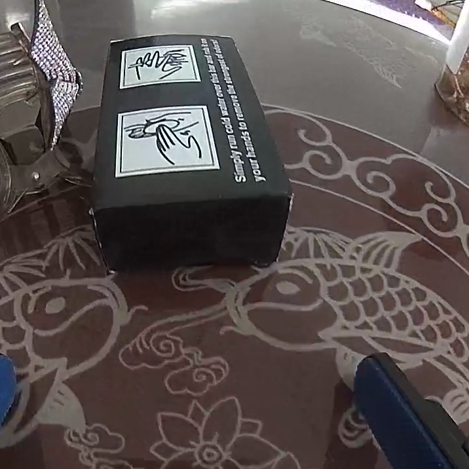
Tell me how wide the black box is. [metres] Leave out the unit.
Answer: 0.056
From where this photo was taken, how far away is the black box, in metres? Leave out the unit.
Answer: 0.112
